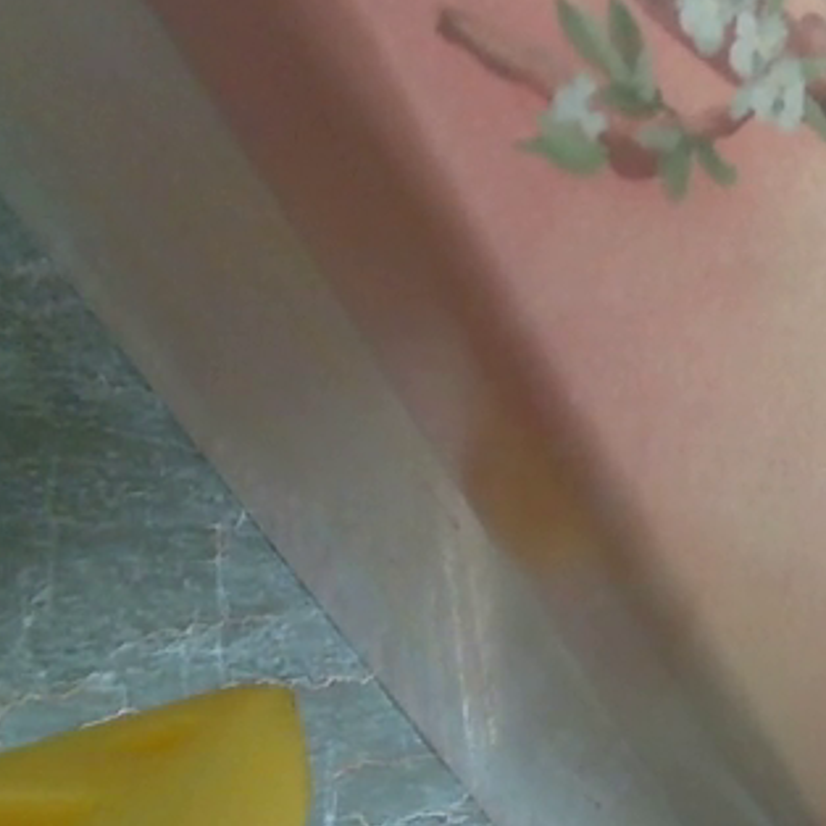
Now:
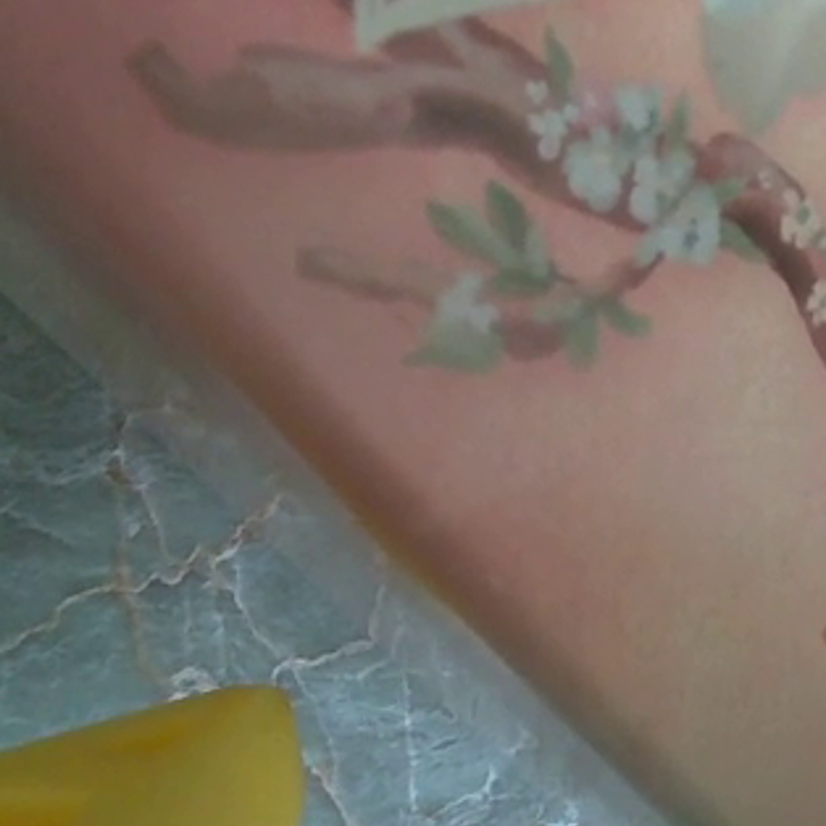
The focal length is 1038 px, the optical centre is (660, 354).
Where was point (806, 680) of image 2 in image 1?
moved
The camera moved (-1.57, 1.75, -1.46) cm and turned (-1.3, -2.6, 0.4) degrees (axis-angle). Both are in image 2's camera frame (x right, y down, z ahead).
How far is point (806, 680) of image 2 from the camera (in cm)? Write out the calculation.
Match in image 1: it moved, so can't triangulate
Depth ≈ 7.0 cm
